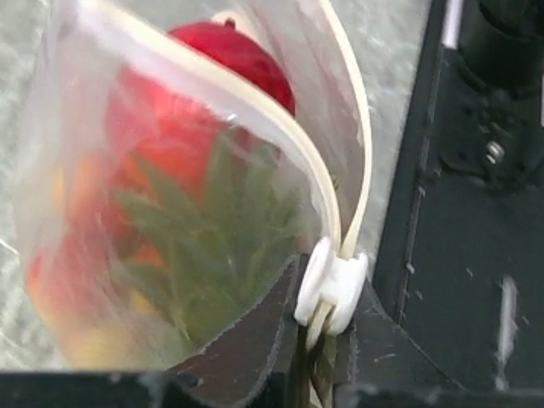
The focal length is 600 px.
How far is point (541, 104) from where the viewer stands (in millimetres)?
413

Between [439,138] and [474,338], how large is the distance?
0.14 metres

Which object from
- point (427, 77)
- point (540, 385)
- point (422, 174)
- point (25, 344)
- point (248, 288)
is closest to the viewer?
point (248, 288)

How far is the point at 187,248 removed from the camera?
17.0cm

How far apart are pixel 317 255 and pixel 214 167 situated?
0.05m

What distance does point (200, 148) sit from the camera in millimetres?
152

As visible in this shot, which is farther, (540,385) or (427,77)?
(427,77)

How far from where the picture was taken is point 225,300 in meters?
0.17

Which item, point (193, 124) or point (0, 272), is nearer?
point (193, 124)

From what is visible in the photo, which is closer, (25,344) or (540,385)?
(540,385)

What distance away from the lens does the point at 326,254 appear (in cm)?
10.8

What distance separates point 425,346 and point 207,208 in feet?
0.75

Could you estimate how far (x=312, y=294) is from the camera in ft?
0.35

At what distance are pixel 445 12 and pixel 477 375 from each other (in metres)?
0.29

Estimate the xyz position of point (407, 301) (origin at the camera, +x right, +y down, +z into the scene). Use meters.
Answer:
(0.083, 0.060, 0.358)

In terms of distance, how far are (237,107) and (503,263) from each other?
284mm

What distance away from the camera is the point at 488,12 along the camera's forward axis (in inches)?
14.91

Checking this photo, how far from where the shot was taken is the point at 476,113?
1.357 ft

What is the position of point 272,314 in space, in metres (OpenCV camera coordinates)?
(0.000, 0.019, 0.106)

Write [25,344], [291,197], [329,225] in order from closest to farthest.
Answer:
[329,225]
[291,197]
[25,344]

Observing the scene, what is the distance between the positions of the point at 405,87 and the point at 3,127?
11.43 inches

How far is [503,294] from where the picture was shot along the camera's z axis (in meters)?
0.35

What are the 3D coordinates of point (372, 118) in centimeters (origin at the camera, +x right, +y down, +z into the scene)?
(7.4, -6.3, 43.3)
